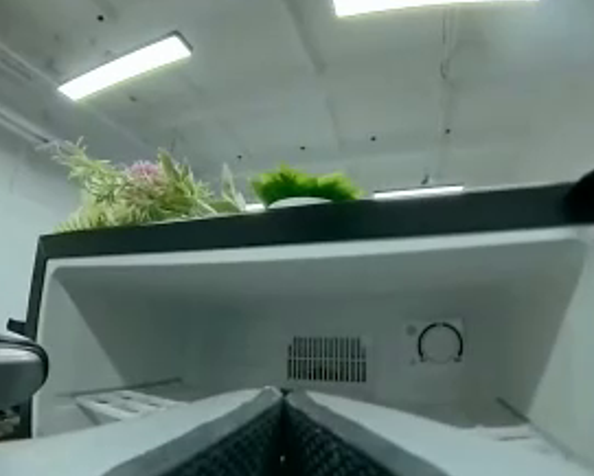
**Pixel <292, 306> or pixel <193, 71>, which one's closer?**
Pixel <292, 306>

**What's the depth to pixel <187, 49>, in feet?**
About 6.2 ft

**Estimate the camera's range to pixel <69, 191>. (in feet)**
About 11.2 ft

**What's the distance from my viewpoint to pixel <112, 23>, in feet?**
About 8.0 ft

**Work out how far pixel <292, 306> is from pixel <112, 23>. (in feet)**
About 11.1 ft

